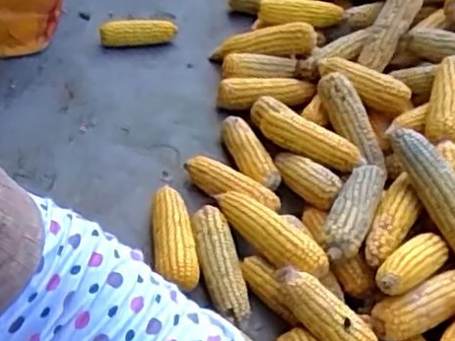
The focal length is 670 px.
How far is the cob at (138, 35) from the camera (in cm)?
121.4
